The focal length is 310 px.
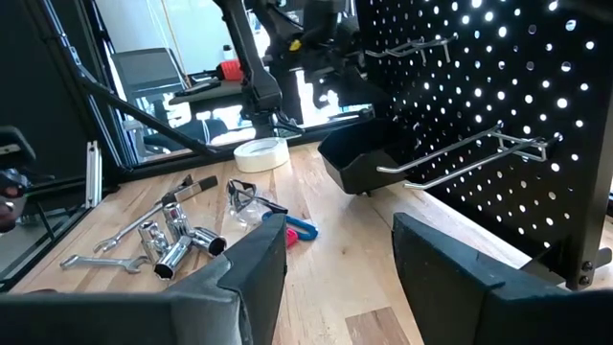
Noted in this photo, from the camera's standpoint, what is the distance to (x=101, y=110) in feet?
2.232

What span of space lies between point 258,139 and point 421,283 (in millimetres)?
678

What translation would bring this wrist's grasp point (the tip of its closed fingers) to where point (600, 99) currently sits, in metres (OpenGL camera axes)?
(0.172, 0.067, -0.086)

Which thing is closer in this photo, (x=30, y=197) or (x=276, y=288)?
(x=276, y=288)

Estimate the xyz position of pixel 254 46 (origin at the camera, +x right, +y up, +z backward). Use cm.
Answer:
(-11.8, 26.1, -62.7)

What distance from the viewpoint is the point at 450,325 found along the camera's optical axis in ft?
0.229

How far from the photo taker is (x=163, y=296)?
36 mm

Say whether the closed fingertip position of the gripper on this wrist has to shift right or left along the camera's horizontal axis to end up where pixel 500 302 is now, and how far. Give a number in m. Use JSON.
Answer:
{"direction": "right", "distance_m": 0.022}

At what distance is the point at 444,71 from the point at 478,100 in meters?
0.051

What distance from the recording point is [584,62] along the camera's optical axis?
0.198 meters

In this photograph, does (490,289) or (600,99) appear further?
(600,99)

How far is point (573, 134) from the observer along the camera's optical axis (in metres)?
0.217

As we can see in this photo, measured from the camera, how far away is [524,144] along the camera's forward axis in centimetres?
24.6

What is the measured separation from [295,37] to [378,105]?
195mm

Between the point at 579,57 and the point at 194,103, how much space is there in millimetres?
1045

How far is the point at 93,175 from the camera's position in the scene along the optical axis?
65.1 centimetres

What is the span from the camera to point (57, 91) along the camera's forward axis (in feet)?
2.122

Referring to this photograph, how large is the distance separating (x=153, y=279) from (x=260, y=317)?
36.4cm

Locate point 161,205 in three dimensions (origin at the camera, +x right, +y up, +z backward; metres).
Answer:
(-0.274, -0.056, -0.561)

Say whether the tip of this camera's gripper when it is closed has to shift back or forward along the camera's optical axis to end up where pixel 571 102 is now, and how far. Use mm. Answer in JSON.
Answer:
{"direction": "forward", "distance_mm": 103}

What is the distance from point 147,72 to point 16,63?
228.5cm

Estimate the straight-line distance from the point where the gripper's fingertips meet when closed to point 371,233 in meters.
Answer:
0.292

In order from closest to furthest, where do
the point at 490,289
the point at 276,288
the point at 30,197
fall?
the point at 490,289, the point at 276,288, the point at 30,197

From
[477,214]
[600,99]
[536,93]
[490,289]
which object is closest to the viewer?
[490,289]

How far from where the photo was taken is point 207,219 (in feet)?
1.614

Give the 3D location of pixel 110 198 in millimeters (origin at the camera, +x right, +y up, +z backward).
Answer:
(-425, -50, -647)

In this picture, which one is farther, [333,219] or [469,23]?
[333,219]
